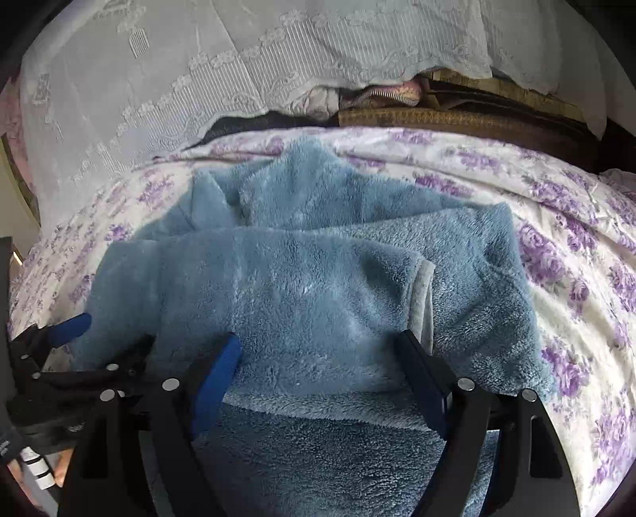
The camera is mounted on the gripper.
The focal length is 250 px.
Estimate how far from the lens point (x=257, y=147) is. Answer in cm. Just the number.
Answer: 27.5
how about point (x=270, y=105), is it farther than 20 centimeters from the camera
Reply YES or NO.
Answer: YES
In this image, is point (x=494, y=358) over 5 centimeters away from the camera? Reply YES or NO.
Answer: YES
Point (x=382, y=99) and point (x=270, y=105): distance? Answer in cm. Just the number.
Answer: 21.9
what's the real distance point (x=494, y=358) to point (x=274, y=271)
Answer in cm. Just the number.
Answer: 12.2
Depth estimate for point (x=382, y=99), please. Answer in cm. Just the number.
Answer: 36.5
Distance from point (x=257, y=147) to point (x=167, y=207)? Answer in cm. Just the number.
Answer: 14.4
which one is more distant point (x=319, y=214) or point (x=167, y=207)
Answer: point (x=167, y=207)
